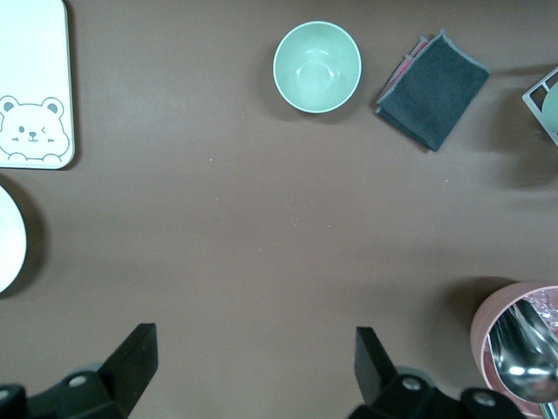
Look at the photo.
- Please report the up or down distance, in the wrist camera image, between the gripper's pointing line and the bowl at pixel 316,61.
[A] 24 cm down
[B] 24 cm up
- [B]
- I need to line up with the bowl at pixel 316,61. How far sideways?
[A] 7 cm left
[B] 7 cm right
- [B]
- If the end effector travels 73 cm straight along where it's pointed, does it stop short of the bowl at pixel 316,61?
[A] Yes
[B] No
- [B]
